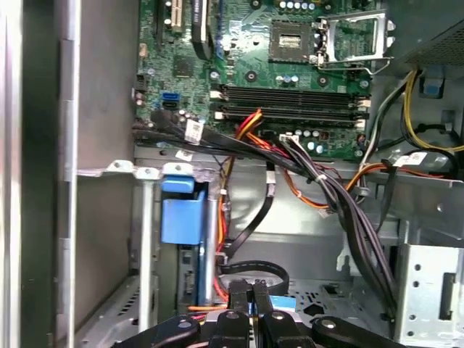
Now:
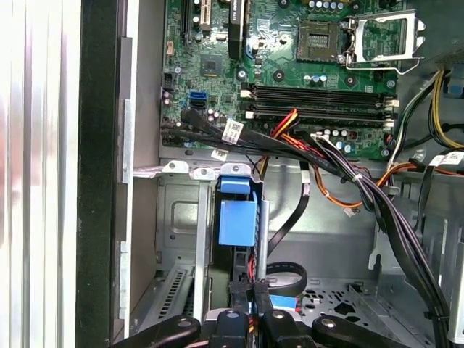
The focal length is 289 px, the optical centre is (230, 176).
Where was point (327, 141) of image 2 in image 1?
[295, 141]
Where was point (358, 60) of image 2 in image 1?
[330, 60]
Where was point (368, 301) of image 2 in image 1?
[340, 303]
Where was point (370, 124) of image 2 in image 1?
[341, 124]
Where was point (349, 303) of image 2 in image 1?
[321, 304]
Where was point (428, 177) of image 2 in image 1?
[391, 177]
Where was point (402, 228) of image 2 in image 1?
[363, 229]
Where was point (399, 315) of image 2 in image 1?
[368, 317]
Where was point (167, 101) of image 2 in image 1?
[139, 102]
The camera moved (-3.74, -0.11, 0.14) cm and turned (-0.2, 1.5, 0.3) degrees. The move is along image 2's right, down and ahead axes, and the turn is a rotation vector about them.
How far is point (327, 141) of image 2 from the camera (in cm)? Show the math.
In image 1: (295, 141)
Lens distortion: small
Without the rotation = (295, 141) rotated by (0.2, -1.5, -0.3) degrees = (287, 140)
Parallax in x = 287 - 327 = -40 px
Pixels from centre = 287 - 230 = 57 px
Depth = (focal length * move right - pixels from centre * move ahead) / parallax = (289 * (-3.74) - 57 * 0.14) / (-40) = (-1080.86 - 7.98) / (-40) = -1088.84 / (-40) = 27.2 cm
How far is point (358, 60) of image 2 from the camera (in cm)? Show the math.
In image 1: (330, 60)
Lens distortion: small
Without the rotation = (330, 60) rotated by (0.2, -1.5, -0.3) degrees = (321, 59)
Parallax in x = 321 - 358 = -37 px
Pixels from centre = 321 - 230 = 91 px
Depth = (focal length * move right - pixels from centre * move ahead) / parallax = (289 * (-3.74) - 91 * 0.14) / (-37) = (-1080.86 - 12.74) / (-37) = -1093.6 / (-37) = 29.6 cm
